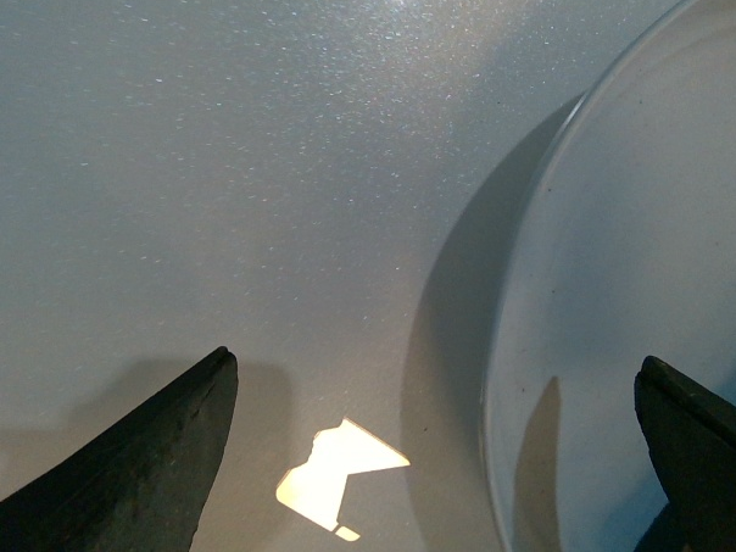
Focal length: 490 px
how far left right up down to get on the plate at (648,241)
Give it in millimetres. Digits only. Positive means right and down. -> [59, -12]
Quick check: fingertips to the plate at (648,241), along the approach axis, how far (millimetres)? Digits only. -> 34
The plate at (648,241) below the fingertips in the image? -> no
